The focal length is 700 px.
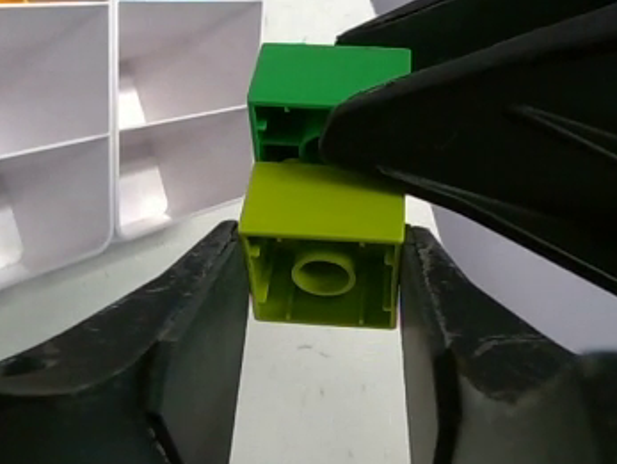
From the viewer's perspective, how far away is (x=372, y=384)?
1.878ft

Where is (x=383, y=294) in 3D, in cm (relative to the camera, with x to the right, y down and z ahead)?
(1.6, 1.3, 15.2)

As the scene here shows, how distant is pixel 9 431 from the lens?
0.05m

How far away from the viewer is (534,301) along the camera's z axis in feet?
2.34

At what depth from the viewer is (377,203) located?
5.41 inches

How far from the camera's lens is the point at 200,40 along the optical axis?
0.38m

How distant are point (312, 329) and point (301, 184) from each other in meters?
0.39

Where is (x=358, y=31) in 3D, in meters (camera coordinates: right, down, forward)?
(0.011, -0.044, 0.149)

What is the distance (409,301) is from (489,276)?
0.64 metres

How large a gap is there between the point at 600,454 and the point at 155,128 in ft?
1.04

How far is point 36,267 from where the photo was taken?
315 mm

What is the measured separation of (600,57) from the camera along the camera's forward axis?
4.36 inches

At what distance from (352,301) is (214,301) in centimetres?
5.2

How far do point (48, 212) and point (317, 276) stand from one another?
0.22 metres

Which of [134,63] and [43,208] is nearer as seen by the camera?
[43,208]

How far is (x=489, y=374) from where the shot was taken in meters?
0.07

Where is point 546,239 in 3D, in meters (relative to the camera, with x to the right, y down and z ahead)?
(0.046, 0.001, 0.132)

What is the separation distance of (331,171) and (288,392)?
375mm

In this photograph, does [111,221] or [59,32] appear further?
[111,221]

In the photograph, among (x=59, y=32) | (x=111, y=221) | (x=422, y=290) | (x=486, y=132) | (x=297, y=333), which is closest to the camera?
(x=422, y=290)

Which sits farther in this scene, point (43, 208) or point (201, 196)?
point (201, 196)

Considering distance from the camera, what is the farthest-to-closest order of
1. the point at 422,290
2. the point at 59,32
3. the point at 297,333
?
the point at 297,333, the point at 59,32, the point at 422,290

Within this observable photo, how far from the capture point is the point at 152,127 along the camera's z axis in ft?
1.06
